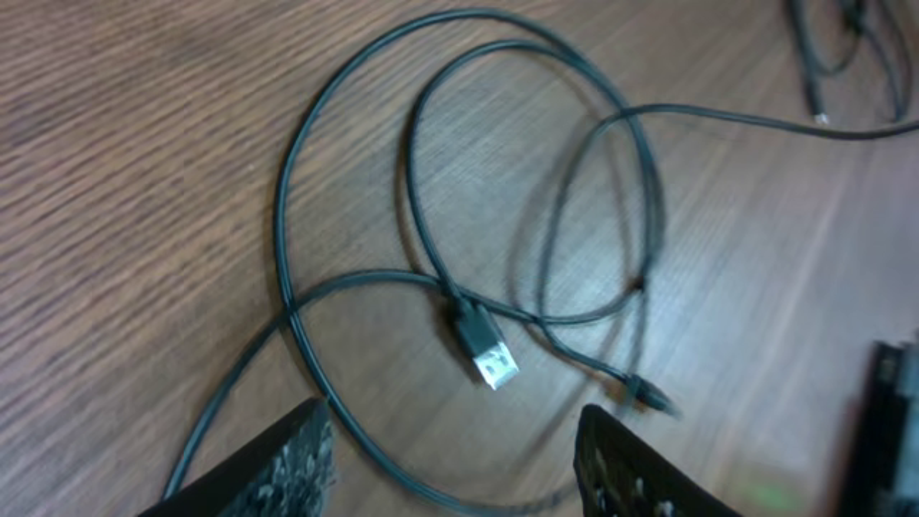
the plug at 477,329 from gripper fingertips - 7.1 centimetres
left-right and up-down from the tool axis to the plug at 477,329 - 0.7 centimetres to the right and 2.3 centimetres down
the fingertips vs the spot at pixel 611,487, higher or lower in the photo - higher
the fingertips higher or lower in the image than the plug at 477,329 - lower
